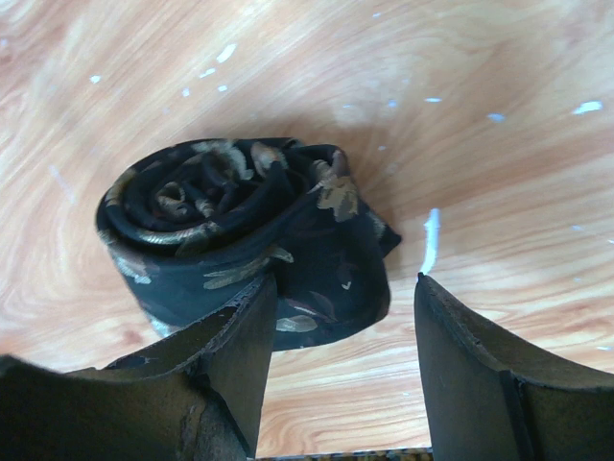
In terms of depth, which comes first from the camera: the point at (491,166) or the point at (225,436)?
The point at (225,436).
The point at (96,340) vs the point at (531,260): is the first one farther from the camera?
Yes.
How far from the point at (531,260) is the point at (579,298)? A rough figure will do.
2 centimetres.
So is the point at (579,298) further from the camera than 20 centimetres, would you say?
No.
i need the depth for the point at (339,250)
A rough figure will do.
14 centimetres.
